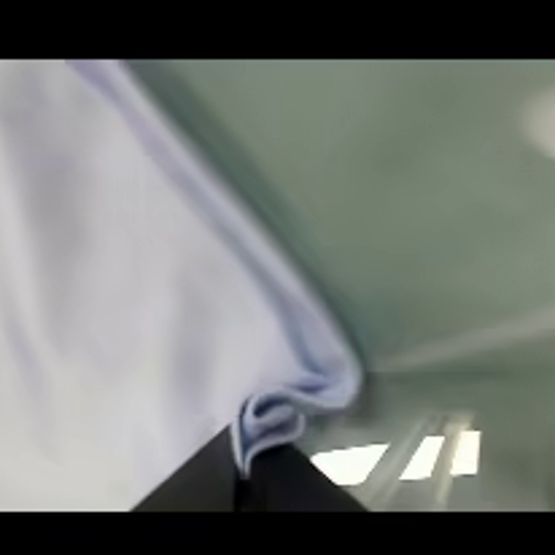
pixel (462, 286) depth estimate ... 13 cm
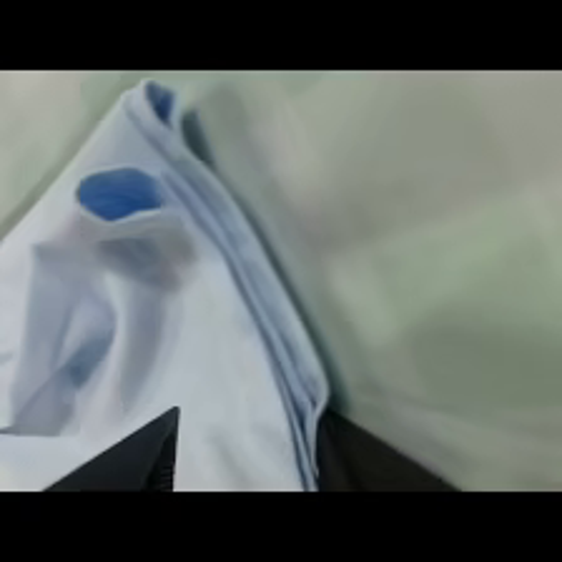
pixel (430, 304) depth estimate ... 14 cm
